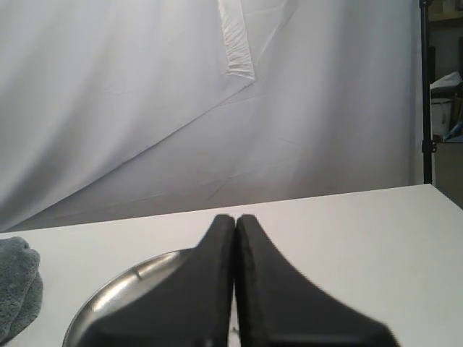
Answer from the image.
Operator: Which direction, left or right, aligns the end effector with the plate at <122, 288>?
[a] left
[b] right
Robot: [a]
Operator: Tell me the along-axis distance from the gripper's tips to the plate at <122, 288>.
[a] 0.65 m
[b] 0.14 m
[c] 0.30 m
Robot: [c]
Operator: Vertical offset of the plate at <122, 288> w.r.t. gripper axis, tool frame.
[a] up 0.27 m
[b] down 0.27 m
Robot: [b]
